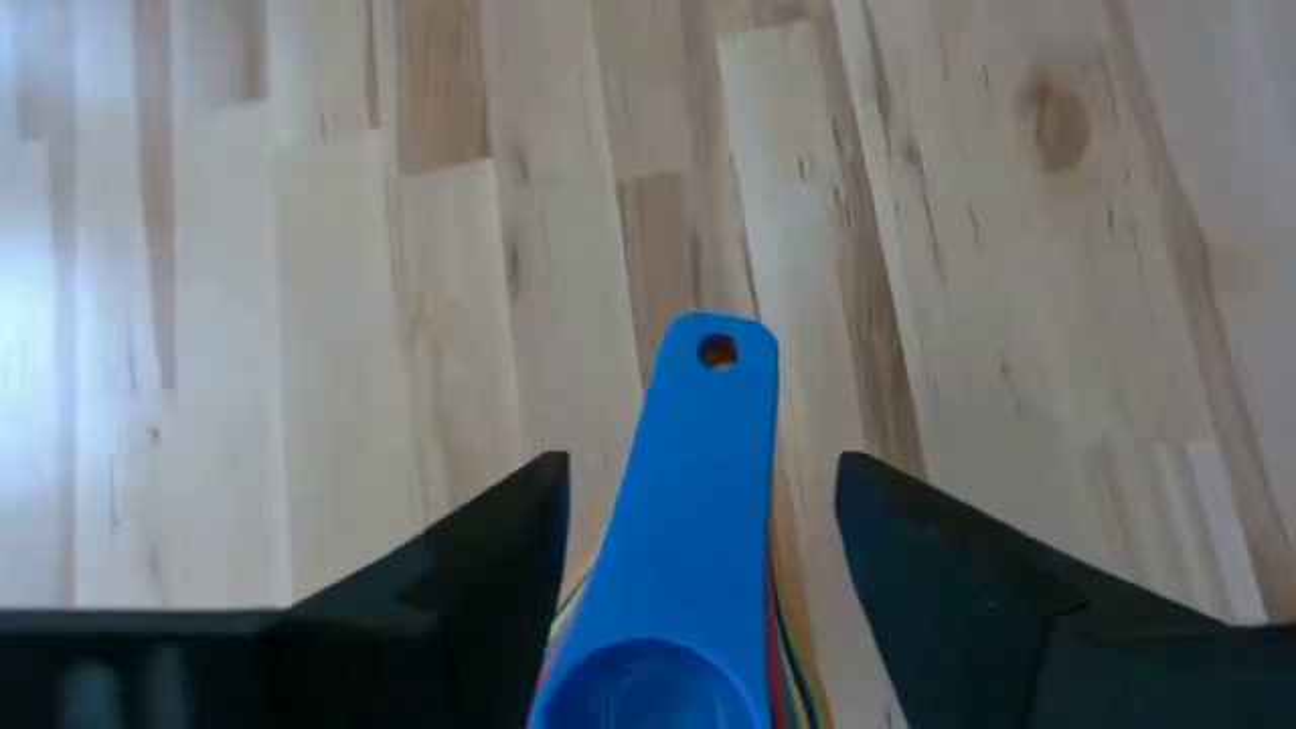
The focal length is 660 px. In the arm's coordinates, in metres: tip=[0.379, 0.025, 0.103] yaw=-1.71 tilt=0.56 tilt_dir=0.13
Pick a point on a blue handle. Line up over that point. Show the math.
Blue handle: pixel (697, 476)
Going straight down, the gripper lands at: (727, 487)
Error right in the picture ≈ -0.006 m
Error up in the picture ≈ 0.003 m
Picture right, in the arm's axes = (cos(yaw), sin(yaw)) = (cos(-1.71), sin(-1.71)) = (-0.139, -0.990)
Picture up, in the arm's axes = (-sin(yaw), cos(yaw)) = (0.990, -0.139)
Move = error right × picture right + error up × picture up = -0.006 × (-0.139, -0.990) + 0.003 × (0.990, -0.139) = (0.004, 0.006) m
Goal = tip + move = (0.379, 0.025) + (0.004, 0.006) = (0.383, 0.031) m
Distance to move = √(0.004² + 0.006²) = 0.007 m
Lined up before moving (within 0.02 m)? 0.007 < 0.02, so yes
